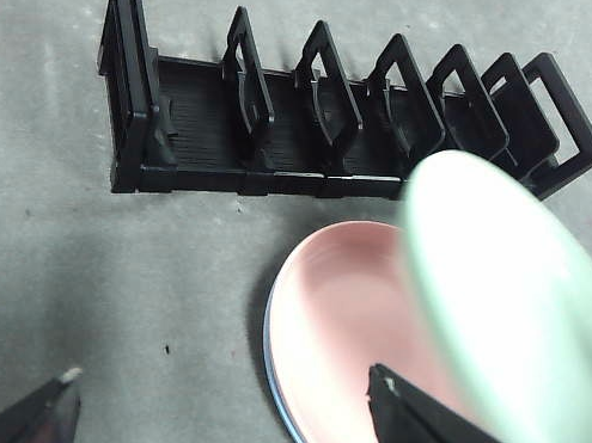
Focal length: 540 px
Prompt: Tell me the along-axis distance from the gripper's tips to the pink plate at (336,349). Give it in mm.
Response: 219 mm

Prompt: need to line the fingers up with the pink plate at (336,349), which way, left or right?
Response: right

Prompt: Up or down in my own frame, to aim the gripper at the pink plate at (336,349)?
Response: down

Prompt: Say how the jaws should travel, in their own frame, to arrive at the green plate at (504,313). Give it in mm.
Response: right 149 mm, down 62 mm, forward 159 mm

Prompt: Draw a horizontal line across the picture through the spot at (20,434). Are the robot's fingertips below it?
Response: nope

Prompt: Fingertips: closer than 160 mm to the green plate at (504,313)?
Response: nope

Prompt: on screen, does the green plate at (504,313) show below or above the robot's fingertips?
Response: above

